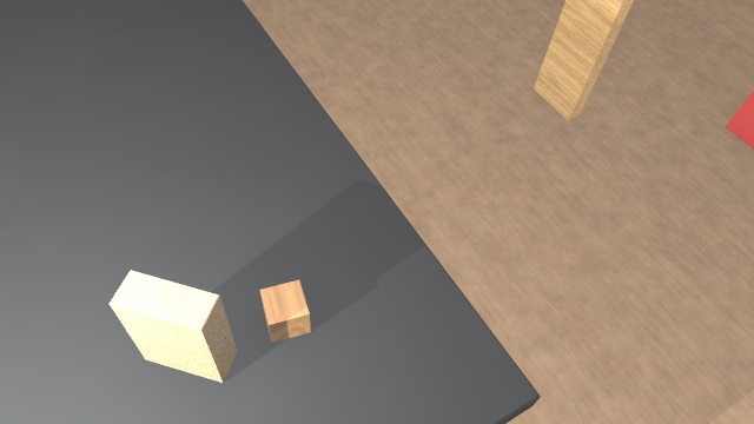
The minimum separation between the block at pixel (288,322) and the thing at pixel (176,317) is 3.1 centimeters.
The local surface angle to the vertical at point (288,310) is 90 deg.
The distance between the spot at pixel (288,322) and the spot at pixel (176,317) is 10.9 centimeters.
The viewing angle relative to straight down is 37 deg.
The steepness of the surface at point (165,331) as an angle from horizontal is 90 deg.
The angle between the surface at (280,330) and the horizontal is 90 deg.
